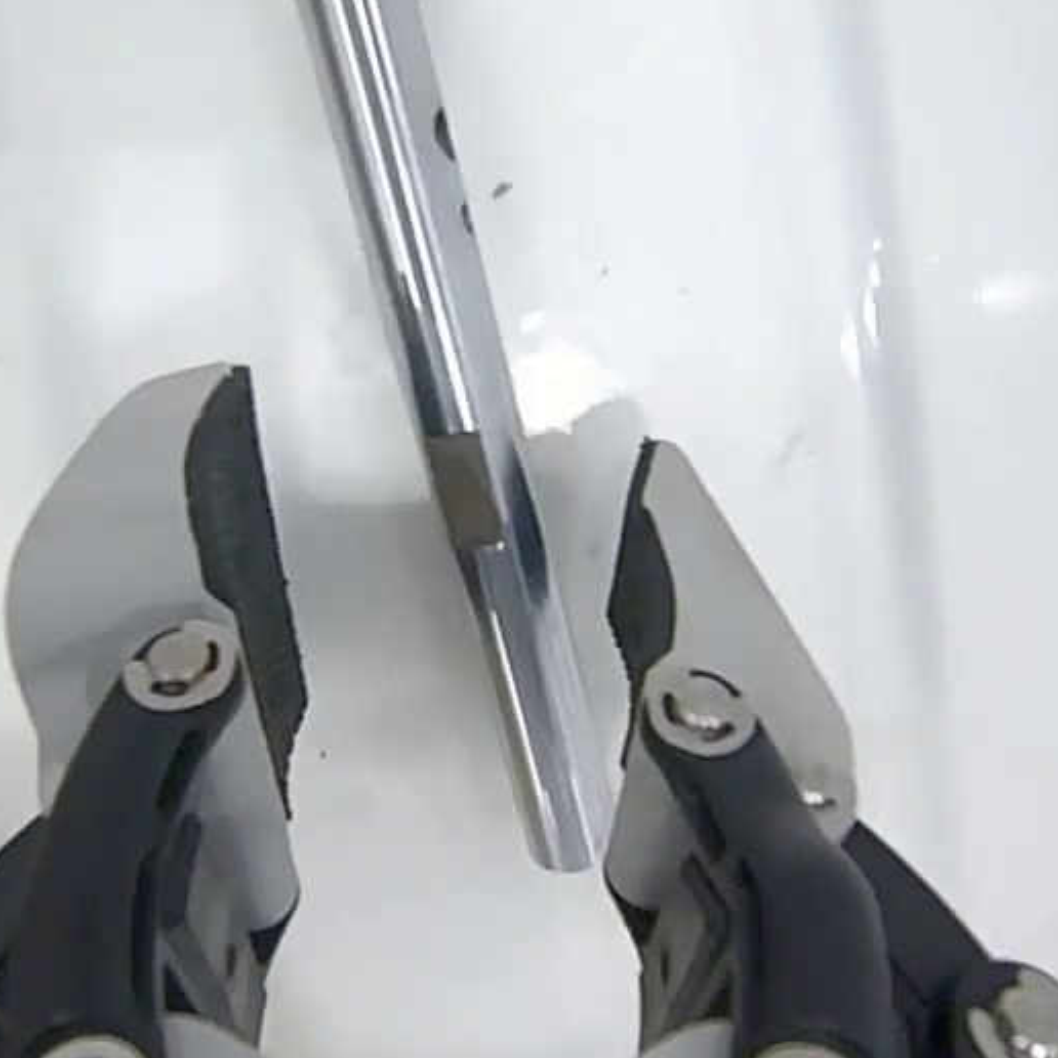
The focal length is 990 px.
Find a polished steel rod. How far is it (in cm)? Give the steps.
Location: (365, 46)
Opposite edges: (374, 283), (480, 254)
Size in the image = √((480 - 374)² + (283 - 254)²) = 110 px
Physical size ≈ 1.3 cm
Distance from the camera = focal length · physical size / size in the image = 990 · 1.3 / 110 = 11.7 cm
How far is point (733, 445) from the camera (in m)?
0.14
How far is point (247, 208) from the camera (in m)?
0.13
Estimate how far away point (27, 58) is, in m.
0.12
